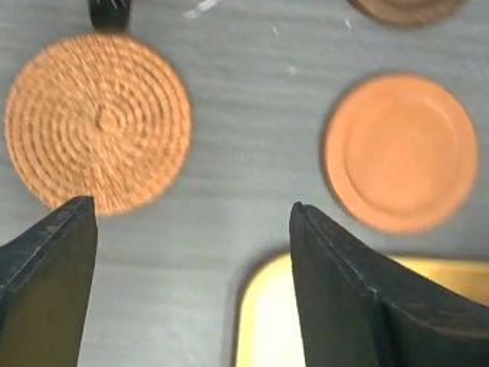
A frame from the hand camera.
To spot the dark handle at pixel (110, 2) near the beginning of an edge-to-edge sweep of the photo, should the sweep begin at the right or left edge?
left
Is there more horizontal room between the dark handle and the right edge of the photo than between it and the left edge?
yes
